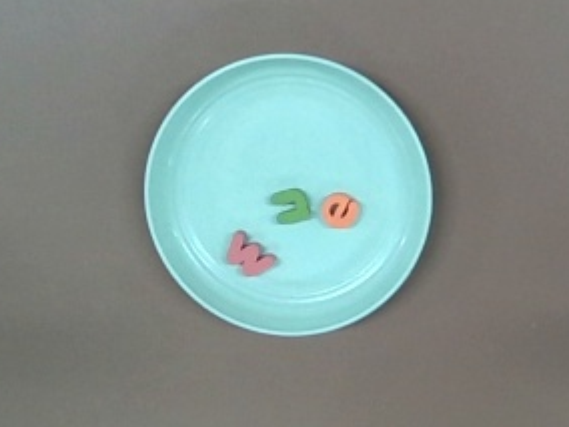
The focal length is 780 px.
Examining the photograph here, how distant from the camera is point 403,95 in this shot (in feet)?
1.758

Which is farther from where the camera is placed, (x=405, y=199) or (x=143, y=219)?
(x=143, y=219)

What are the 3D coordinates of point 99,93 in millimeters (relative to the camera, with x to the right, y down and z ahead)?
(-128, -85, 568)

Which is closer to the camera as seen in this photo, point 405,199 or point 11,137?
point 405,199

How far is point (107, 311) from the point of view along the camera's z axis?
1.980ft

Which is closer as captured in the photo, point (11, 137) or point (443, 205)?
point (443, 205)

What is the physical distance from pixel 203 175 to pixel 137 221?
0.209 ft

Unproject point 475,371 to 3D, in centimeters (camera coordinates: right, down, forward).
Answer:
(14.4, 11.9, 57.1)

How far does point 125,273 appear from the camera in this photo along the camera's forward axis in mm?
595

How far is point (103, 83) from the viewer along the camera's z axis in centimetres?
56.6

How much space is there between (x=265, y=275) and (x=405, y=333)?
0.369 feet

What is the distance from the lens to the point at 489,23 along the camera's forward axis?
51.7 centimetres

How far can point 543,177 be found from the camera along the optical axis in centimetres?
53.3

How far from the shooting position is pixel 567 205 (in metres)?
0.535

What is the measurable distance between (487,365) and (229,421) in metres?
0.203

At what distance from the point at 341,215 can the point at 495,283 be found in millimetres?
124

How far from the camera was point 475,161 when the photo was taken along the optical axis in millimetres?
538

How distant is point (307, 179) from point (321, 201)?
1.9 centimetres

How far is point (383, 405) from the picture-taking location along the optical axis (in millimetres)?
588

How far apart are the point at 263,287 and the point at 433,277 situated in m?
0.124

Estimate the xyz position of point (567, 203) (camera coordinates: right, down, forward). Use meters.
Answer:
(0.203, -0.007, 0.534)
